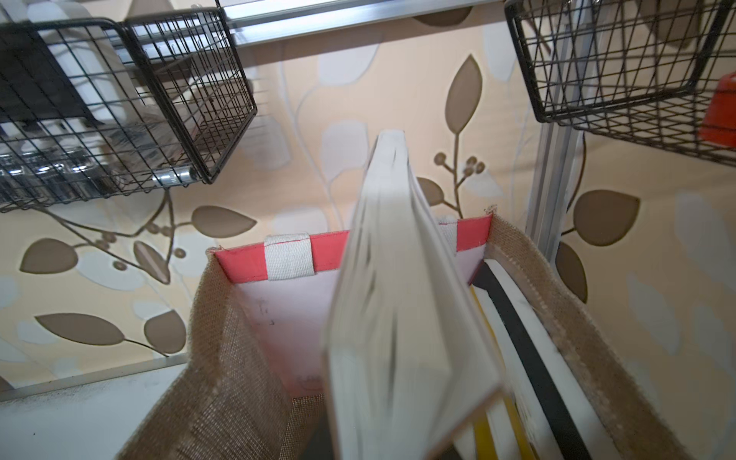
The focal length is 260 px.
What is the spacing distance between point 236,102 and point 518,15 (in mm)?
260

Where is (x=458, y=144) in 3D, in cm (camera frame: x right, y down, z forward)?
(11.6, -10.4, 35.4)

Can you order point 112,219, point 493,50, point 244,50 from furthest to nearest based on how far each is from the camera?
point 112,219
point 493,50
point 244,50

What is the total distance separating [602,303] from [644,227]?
0.117 meters

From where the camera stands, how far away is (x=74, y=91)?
0.142 meters

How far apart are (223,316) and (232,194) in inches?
7.92

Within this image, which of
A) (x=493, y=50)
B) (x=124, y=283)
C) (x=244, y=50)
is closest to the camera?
(x=244, y=50)

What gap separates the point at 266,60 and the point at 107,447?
532 mm

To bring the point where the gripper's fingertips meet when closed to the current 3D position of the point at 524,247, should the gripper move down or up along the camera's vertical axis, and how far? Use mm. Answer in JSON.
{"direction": "up", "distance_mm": 35}

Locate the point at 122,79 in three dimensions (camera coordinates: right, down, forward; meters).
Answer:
(-0.137, -0.074, 0.140)

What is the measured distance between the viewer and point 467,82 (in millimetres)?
318

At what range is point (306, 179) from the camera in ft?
1.168

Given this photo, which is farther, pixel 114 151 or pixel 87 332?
pixel 87 332

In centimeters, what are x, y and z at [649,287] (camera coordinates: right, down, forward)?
(30.0, 6.3, 27.9)

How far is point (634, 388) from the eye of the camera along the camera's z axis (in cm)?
11.6

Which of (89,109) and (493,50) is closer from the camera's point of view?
(89,109)

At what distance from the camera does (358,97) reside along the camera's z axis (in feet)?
1.031

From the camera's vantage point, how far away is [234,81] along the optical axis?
26.7cm

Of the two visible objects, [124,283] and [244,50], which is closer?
[244,50]

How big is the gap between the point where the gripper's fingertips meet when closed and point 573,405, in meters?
0.120

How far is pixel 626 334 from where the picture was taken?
31.4 centimetres

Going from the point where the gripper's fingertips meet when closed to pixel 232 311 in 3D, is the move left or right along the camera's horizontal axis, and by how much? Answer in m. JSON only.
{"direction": "left", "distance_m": 0.120}

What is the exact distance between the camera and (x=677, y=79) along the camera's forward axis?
22.3 cm

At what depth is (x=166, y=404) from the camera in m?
0.132

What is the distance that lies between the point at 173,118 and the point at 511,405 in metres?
0.253

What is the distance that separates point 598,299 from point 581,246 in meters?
0.068

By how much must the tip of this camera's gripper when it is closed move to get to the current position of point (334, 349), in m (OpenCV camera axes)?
(-0.014, -0.011, -0.008)
